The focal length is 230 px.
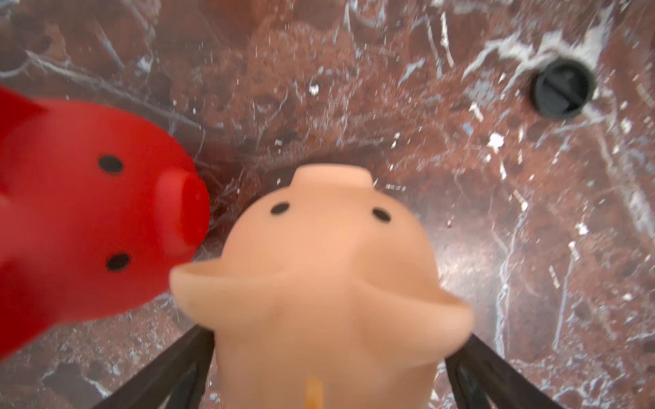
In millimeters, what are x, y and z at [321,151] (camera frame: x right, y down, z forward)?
(-3, -34, 163)

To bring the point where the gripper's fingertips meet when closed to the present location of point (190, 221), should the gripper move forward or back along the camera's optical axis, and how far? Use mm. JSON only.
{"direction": "forward", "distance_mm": 20}

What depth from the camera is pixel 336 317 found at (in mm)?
67

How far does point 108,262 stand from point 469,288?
20.5cm

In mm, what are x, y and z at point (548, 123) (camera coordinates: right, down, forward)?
(148, -50, 152)

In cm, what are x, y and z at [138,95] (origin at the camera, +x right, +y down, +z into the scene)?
(-13.7, -7.4, 16.7)

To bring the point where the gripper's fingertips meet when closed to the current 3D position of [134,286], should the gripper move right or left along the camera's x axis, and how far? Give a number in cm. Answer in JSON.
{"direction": "left", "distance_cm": 8.6}

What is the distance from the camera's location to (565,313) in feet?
0.529

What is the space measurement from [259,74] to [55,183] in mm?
123

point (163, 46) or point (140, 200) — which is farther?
point (163, 46)

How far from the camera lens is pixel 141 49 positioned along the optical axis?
6.46 inches

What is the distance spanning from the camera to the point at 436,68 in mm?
154

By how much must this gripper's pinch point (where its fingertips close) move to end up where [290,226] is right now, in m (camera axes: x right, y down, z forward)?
(-0.012, -0.043, -0.017)

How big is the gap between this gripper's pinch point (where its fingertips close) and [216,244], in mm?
115

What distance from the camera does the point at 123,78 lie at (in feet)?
0.547

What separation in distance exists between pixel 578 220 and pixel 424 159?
11.1 cm

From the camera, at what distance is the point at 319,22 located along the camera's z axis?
0.156 m

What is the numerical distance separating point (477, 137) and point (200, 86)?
0.645 ft

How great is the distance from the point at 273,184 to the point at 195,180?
0.055 metres

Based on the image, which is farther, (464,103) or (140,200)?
(464,103)

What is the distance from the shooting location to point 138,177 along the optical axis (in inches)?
3.83

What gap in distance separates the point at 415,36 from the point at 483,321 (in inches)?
7.57

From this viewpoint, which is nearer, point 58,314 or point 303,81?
point 58,314

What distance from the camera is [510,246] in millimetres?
160

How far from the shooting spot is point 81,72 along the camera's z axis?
168 millimetres
